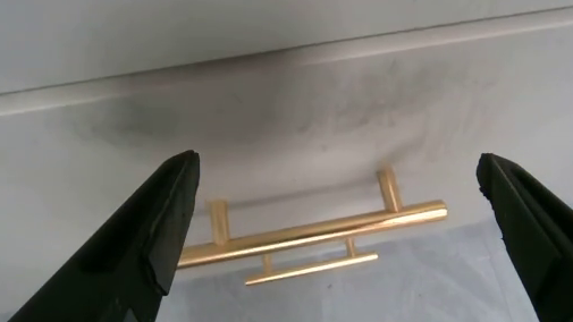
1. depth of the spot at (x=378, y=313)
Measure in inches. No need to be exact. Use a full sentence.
The z-distance from the camera to the spot at (x=378, y=313) is 23 inches.
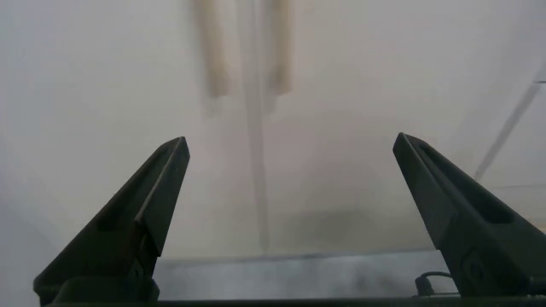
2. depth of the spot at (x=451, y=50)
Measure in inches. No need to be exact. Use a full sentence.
The z-distance from the camera to the spot at (x=451, y=50) is 13 inches.
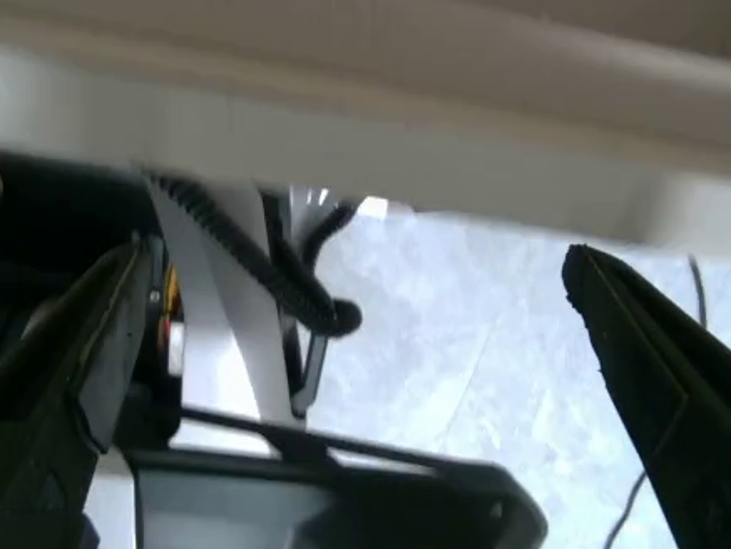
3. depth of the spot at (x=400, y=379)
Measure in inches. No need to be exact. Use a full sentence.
The z-distance from the camera to the spot at (x=400, y=379) is 37 inches.
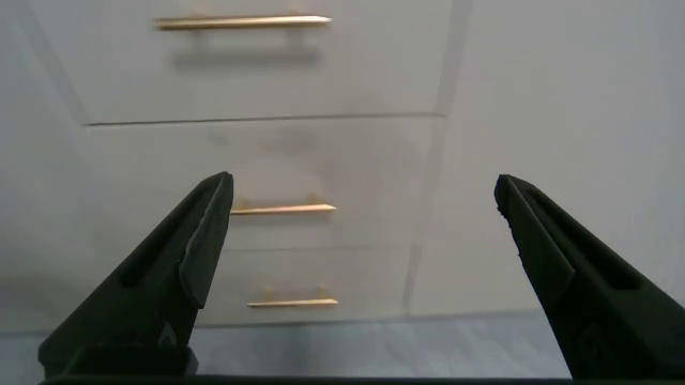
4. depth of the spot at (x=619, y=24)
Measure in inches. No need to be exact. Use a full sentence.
The z-distance from the camera to the spot at (x=619, y=24) is 13 inches.
